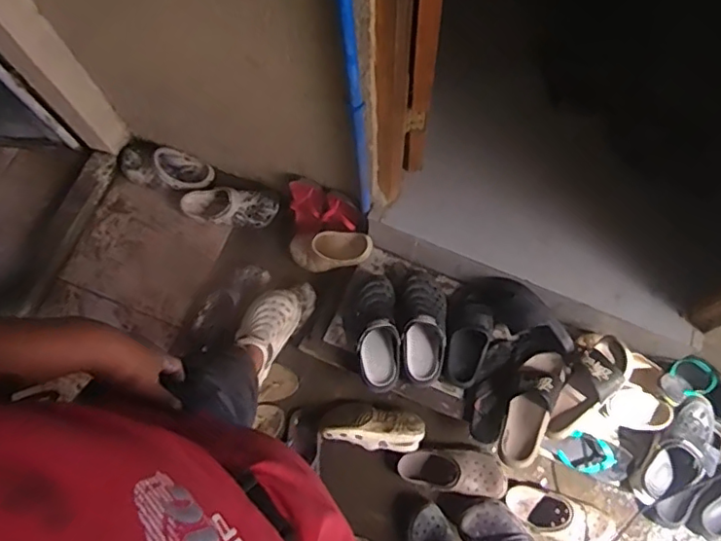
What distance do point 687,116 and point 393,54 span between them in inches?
36.39

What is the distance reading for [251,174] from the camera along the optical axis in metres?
1.630

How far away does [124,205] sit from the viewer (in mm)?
1700

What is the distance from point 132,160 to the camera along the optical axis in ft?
5.520

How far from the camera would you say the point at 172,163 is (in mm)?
1686

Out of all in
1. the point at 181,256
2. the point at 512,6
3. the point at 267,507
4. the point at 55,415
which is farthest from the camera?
the point at 181,256

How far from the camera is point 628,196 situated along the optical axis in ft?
5.065

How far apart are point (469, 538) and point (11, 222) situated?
4.914 ft

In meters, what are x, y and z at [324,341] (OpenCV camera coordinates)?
(-0.094, 0.186, 1.540)

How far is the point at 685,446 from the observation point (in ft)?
4.367

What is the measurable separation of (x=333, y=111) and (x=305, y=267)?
553 millimetres

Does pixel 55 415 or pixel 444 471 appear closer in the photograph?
pixel 55 415

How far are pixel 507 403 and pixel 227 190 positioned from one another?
3.161 feet

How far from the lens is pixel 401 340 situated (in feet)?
4.794

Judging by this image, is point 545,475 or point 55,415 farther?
point 545,475

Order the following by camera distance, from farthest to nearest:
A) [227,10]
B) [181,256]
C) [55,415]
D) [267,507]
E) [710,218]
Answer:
[181,256], [710,218], [227,10], [267,507], [55,415]

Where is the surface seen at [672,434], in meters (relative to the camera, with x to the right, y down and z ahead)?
(0.748, 0.393, 1.358)

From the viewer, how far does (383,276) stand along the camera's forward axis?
1516mm

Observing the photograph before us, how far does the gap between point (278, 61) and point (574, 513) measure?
4.068 feet

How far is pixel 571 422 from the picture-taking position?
4.496 ft

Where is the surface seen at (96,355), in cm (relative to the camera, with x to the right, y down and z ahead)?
(-26.1, 8.4, 59.1)

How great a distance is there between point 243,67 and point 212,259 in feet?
2.159
